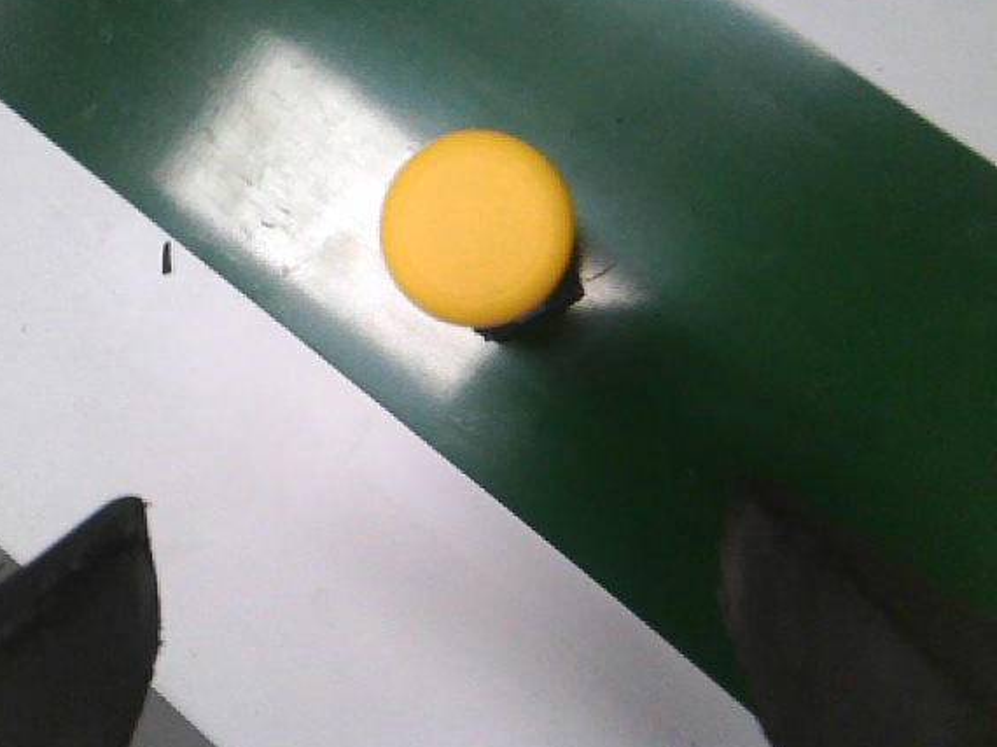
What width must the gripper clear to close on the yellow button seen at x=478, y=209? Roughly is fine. It's about 0.04 meters across.
